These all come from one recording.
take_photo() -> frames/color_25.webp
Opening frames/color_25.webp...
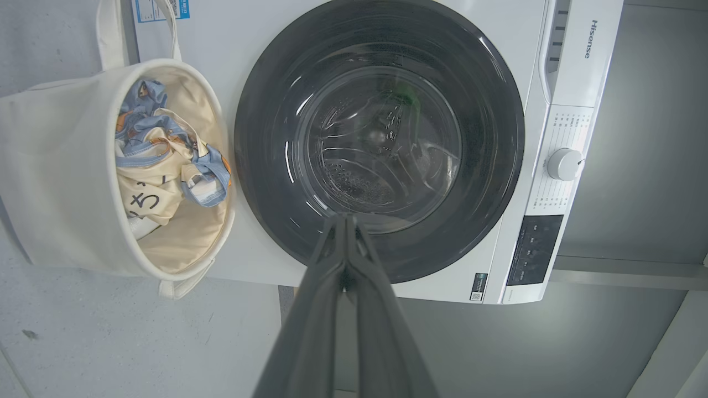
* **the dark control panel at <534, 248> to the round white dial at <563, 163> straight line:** 16.5 cm
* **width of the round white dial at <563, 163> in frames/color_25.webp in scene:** 5.0 cm
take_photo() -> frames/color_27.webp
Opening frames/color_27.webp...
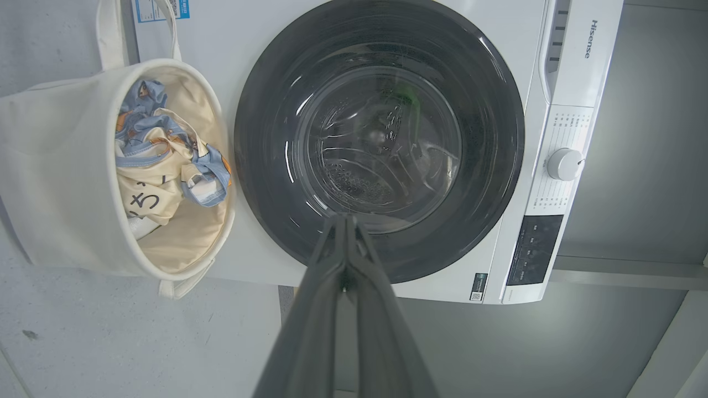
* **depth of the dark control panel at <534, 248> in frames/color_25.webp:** 50.0 cm
